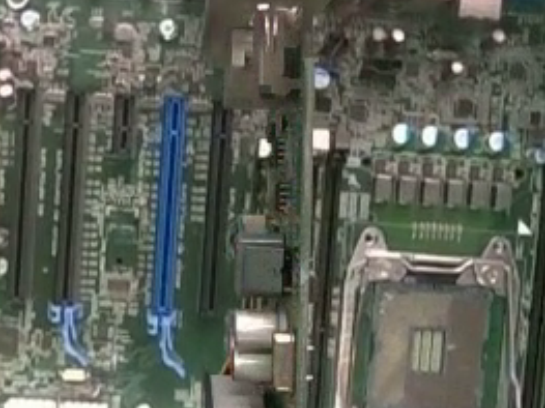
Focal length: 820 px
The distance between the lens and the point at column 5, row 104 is 338 millimetres.
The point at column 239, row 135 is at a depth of 349 millimetres.
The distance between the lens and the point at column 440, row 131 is 358 millimetres.
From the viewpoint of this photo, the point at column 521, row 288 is 362 millimetres away.
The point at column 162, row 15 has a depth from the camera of 348 millimetres.
